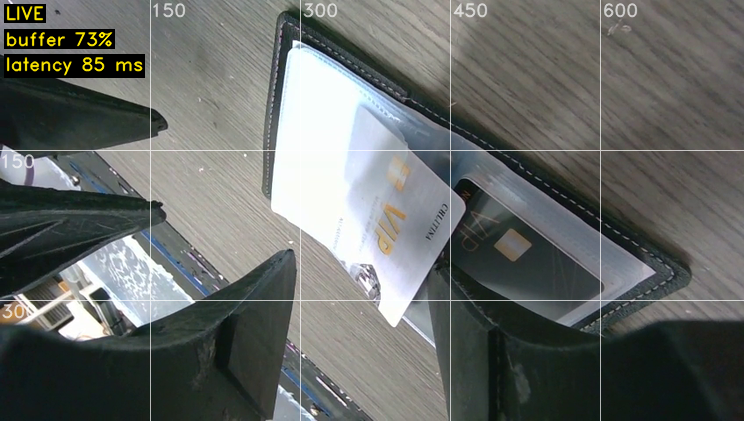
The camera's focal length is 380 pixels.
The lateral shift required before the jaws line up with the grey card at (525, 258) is 5.6 centimetres to the right.
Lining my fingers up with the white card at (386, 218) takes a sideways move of 1.0 centimetres to the right.
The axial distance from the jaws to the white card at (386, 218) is 1.0 centimetres.
